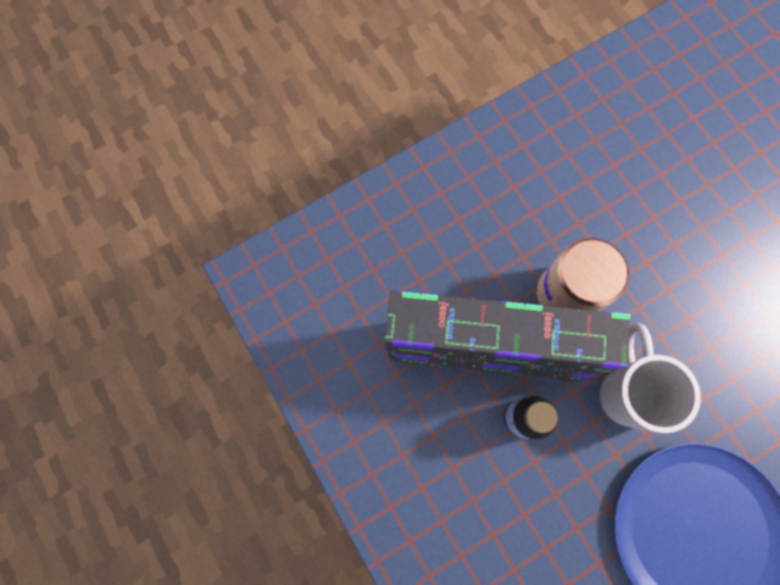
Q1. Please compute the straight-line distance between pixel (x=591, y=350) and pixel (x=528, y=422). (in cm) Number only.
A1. 10

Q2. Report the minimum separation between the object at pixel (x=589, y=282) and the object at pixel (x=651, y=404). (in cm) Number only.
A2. 4

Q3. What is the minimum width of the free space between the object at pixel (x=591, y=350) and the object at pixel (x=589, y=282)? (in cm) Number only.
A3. 2

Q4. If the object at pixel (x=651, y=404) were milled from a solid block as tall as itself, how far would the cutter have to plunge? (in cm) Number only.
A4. 9

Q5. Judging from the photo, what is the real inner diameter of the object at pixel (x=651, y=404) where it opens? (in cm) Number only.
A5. 7

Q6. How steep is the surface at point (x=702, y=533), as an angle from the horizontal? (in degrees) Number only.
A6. 0

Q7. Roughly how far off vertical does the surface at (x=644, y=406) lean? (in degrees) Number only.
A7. 89

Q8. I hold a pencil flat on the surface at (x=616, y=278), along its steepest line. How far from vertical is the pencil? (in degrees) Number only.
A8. 90

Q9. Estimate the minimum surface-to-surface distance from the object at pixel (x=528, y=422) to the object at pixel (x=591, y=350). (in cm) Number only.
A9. 3

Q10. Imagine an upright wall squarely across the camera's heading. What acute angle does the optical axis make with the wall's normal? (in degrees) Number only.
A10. 77

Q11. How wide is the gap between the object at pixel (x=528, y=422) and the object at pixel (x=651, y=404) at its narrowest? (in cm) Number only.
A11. 7

